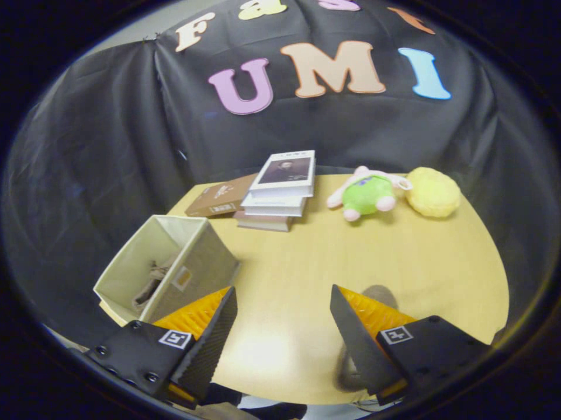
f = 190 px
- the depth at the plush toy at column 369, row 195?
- Around 17 in.
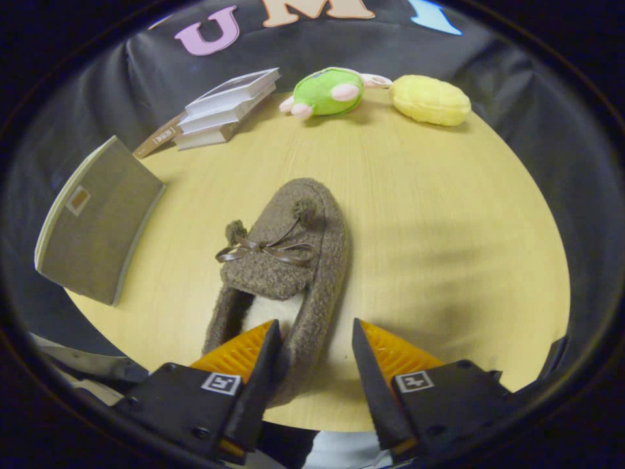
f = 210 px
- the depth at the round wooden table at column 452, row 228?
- Around 8 in.
